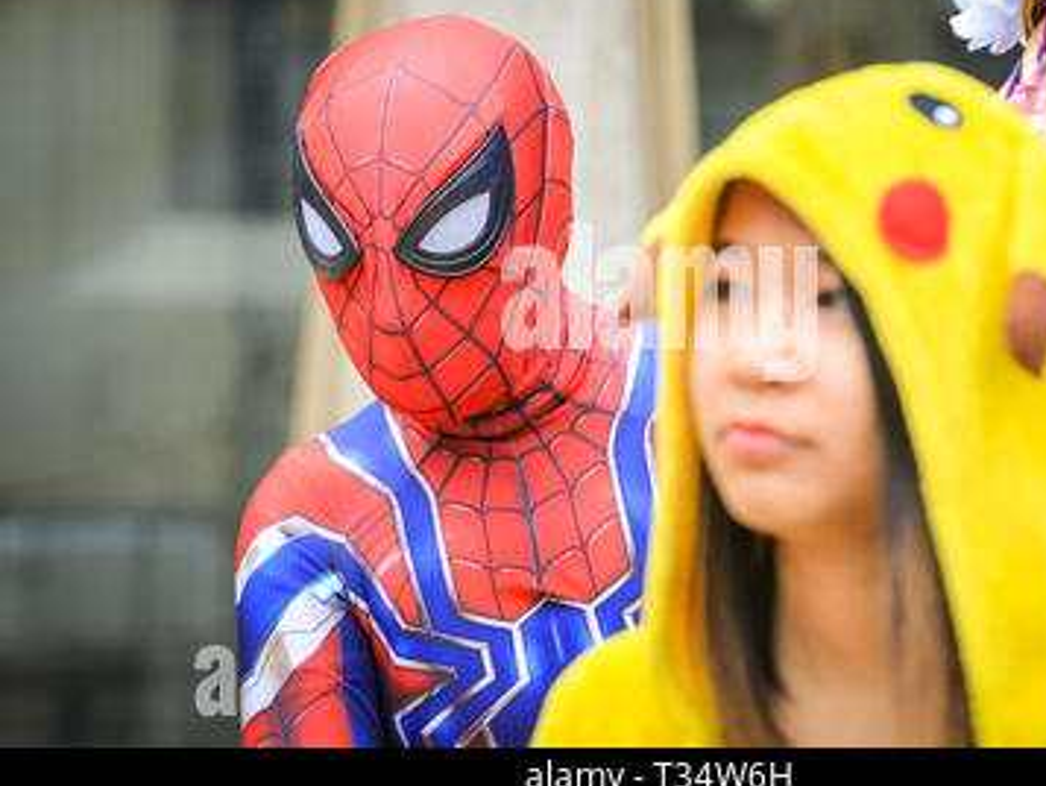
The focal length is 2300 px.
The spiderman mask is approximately 15 cm in width.
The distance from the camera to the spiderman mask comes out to 129 cm.
